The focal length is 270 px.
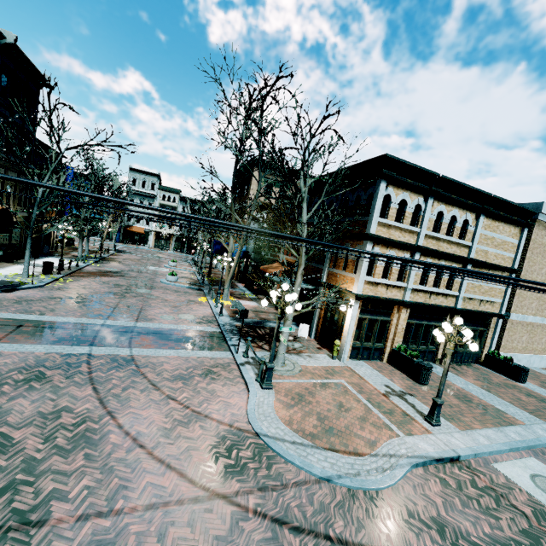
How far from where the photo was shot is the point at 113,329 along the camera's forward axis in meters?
12.2

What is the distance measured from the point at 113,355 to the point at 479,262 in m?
18.7

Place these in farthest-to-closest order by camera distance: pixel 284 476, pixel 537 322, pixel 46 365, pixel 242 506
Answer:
pixel 537 322, pixel 46 365, pixel 284 476, pixel 242 506

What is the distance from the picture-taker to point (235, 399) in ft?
28.4

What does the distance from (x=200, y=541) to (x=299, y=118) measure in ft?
37.3

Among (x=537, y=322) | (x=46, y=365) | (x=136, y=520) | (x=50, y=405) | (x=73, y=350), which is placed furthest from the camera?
(x=537, y=322)

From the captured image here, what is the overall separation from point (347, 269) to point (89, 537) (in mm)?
12495

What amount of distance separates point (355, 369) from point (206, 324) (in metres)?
8.13

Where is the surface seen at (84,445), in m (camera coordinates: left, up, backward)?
(4.10, -3.75, -5.92)

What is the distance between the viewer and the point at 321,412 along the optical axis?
28.5 feet

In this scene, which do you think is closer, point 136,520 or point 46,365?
point 136,520

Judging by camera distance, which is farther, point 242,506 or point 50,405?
point 50,405

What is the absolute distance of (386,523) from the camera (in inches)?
215

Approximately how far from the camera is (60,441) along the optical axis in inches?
233

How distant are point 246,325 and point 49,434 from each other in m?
10.6

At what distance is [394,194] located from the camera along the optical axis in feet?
42.0

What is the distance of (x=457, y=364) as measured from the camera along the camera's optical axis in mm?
16281

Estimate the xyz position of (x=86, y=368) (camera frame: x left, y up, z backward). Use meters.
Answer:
(5.98, -3.08, -8.76)

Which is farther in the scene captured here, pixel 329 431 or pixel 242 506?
pixel 329 431

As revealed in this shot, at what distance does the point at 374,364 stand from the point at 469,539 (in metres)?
8.35

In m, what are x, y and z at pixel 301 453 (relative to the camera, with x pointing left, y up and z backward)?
(-0.72, -4.53, -6.85)

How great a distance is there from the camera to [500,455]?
838 cm

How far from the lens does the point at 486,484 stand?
7.07 meters
